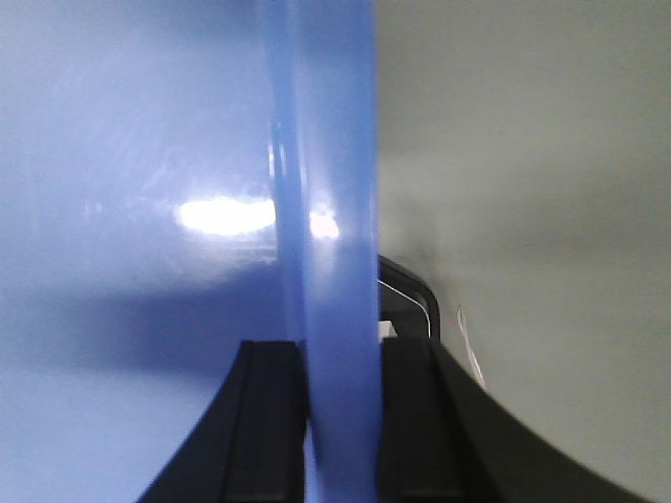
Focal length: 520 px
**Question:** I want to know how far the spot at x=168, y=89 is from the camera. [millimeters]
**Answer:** 118 millimeters

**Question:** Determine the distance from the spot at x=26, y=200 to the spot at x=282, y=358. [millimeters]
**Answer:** 82 millimeters

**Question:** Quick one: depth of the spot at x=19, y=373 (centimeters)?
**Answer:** 13.9 centimeters

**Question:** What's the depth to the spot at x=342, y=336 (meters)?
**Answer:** 0.097 meters

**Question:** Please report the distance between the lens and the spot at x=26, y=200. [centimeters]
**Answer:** 13.2 centimeters

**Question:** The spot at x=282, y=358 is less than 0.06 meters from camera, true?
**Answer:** no

